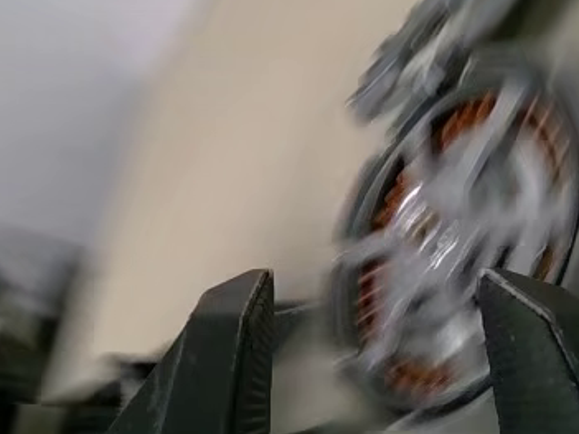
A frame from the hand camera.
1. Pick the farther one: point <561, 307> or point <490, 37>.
point <490, 37>
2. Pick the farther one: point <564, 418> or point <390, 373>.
point <390, 373>
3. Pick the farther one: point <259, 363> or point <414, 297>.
point <414, 297>
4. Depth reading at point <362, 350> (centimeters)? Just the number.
17.1
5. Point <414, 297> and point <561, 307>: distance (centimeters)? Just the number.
8.4
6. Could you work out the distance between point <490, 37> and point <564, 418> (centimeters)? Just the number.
15.6
